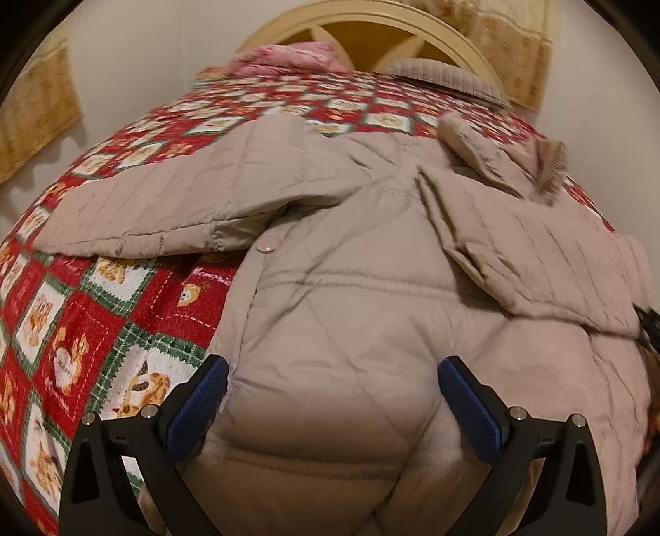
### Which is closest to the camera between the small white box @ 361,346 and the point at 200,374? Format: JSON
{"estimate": null}

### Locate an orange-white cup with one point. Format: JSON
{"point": null}

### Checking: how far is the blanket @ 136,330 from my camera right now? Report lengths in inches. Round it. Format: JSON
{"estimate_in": 5}

